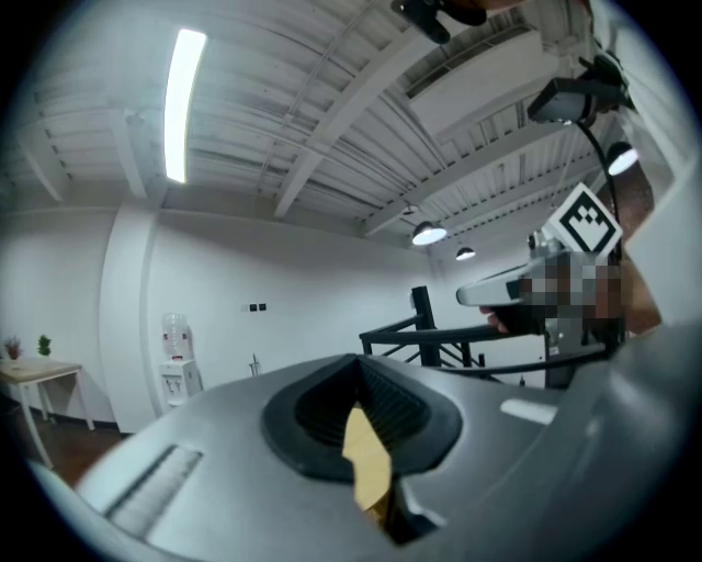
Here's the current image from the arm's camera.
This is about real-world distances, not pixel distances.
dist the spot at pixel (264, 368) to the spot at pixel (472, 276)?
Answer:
~566 centimetres
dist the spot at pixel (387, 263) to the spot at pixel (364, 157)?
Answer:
~238 centimetres
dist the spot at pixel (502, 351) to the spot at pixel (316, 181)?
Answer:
~578 centimetres
